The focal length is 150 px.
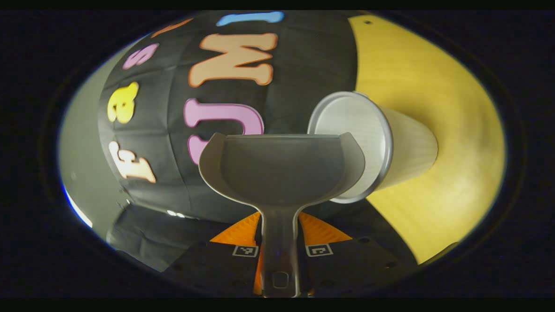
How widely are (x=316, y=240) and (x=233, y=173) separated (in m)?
0.093

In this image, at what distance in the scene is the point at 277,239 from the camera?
0.285ft

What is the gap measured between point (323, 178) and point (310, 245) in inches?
2.76

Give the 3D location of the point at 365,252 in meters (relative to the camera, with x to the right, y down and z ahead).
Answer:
(0.047, 0.059, 0.053)

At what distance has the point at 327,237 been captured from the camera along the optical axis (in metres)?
0.080

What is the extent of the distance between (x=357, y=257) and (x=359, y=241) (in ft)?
0.061

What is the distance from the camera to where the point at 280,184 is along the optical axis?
0.125 metres

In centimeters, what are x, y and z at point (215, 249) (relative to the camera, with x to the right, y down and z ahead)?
(-3.4, 5.9, 6.1)

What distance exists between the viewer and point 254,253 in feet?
0.204

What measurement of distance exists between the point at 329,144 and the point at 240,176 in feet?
0.291

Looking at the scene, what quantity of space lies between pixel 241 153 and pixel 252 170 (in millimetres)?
21

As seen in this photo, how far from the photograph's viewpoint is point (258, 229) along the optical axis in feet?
0.315

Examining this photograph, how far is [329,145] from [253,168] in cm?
7.4

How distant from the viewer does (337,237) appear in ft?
0.256

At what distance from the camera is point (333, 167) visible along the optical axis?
129 millimetres

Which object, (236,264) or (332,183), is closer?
(236,264)

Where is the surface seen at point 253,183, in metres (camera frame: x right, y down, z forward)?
(-0.021, 0.027, 0.126)

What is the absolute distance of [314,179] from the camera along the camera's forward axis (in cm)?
12.5

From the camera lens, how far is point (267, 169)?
12.9 centimetres
